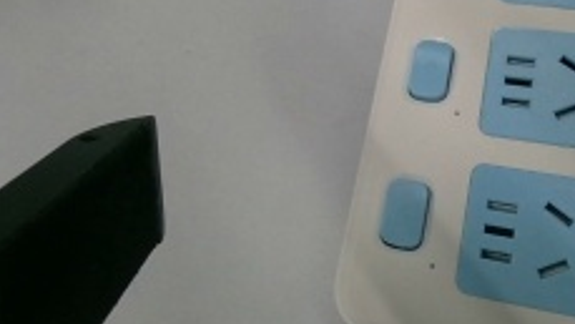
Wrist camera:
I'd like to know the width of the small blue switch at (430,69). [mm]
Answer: about 12mm
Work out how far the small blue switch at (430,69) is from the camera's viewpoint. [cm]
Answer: about 16.0cm
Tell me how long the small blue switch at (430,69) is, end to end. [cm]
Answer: about 1.8cm
